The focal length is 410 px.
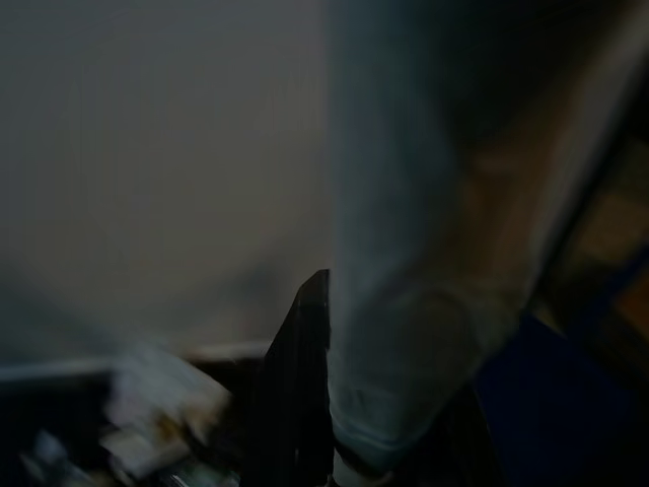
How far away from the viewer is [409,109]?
5.4 cm

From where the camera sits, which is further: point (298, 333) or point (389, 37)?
point (298, 333)

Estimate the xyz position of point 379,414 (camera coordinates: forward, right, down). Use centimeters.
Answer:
(6.3, 0.8, 2.7)

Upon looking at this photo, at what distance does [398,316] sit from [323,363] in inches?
0.64

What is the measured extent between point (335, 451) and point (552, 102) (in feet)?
0.20

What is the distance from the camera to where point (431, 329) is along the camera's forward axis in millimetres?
62

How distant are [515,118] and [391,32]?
19 millimetres

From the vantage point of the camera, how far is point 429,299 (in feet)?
0.20

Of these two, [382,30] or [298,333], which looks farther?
[298,333]

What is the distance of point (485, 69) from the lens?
0.05m

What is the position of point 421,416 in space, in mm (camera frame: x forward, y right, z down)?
(63, 15, 27)

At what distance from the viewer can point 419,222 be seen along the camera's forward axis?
0.06m

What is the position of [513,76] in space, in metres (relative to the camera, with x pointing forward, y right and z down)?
(0.048, 0.022, -0.019)

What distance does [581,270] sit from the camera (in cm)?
84.2

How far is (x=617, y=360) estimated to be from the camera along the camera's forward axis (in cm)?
85.9

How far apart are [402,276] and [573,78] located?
0.03m

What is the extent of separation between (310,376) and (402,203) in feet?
0.10

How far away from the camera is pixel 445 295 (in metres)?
0.06

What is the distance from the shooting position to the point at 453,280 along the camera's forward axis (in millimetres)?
61

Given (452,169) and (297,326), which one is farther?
(297,326)

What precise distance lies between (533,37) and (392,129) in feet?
0.06
